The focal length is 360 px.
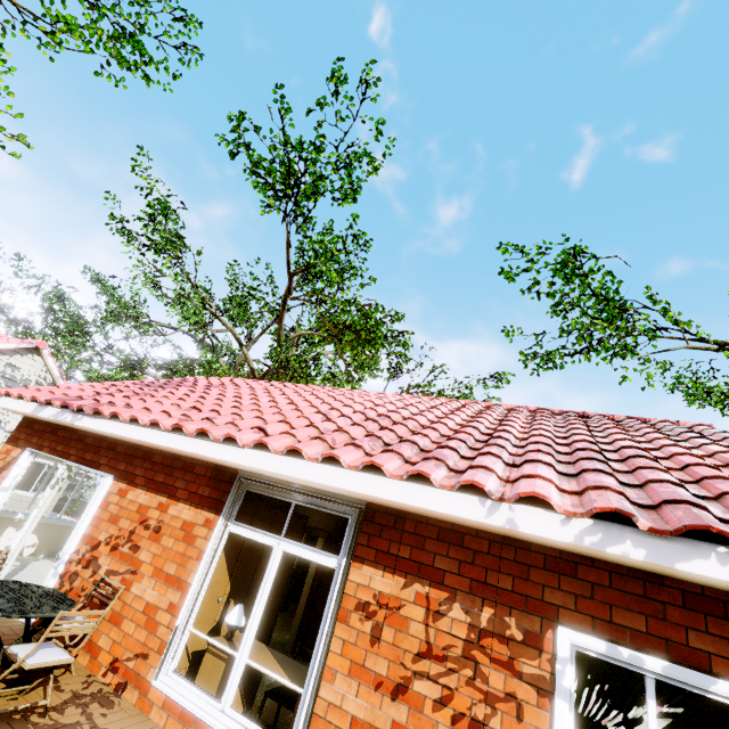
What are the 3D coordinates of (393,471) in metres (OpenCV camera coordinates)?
(0.30, 1.09, 3.73)

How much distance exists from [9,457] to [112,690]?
574 cm

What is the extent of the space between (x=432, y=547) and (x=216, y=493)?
3.08 m

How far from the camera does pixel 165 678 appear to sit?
4.12 meters

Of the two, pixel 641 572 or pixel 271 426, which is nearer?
pixel 641 572

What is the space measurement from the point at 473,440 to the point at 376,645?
2.72 metres

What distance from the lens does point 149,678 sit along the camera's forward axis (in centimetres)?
418

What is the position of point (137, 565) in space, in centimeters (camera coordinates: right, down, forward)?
(-312, 276, 501)

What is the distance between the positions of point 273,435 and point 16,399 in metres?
6.22

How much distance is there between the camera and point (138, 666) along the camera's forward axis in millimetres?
4293

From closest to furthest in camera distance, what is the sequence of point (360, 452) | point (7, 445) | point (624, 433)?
point (360, 452), point (624, 433), point (7, 445)

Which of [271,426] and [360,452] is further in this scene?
[271,426]

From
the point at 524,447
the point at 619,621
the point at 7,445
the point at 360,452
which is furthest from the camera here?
the point at 7,445

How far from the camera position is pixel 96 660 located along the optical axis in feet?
14.9

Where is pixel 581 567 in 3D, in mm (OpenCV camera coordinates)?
(1938, 1816, 3256)

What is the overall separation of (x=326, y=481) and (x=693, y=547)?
9.99ft

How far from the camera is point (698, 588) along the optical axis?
2.92 m

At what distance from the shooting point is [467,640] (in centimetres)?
329

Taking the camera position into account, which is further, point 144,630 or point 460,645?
point 144,630

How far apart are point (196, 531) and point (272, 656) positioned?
1.80 metres

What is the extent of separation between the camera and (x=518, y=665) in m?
3.09

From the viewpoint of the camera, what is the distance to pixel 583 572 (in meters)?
3.23

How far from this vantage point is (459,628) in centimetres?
336
